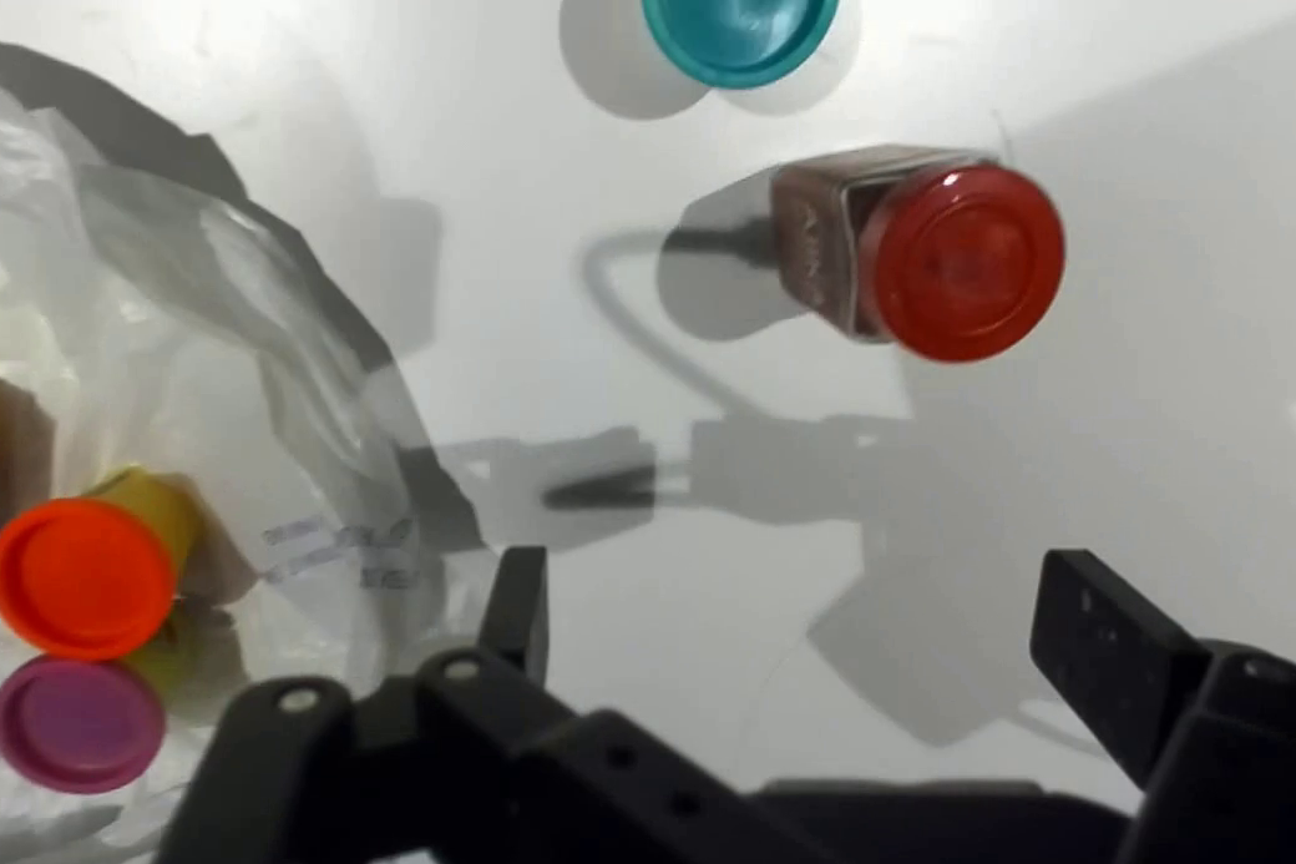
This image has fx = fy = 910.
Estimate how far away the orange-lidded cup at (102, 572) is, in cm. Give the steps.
Real span: about 5.0 cm
Edges: (72, 498), (135, 652)
Span in the image = sqrt((135 - 72)^2 + (652 - 498)^2) = 166 px
Depth = focal length * real span / span in the image = 910 * 5.0 / 166 = 27.4 cm
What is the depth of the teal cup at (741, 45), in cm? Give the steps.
Real span: about 4.1 cm
Edges: (657, 45), (819, 45)
Span in the image = 819 - 657 = 162 px
Depth = focal length * real span / span in the image = 910 * 4.1 / 162 = 23.0 cm
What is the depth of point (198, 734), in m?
0.344
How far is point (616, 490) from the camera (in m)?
0.332
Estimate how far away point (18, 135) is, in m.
0.226
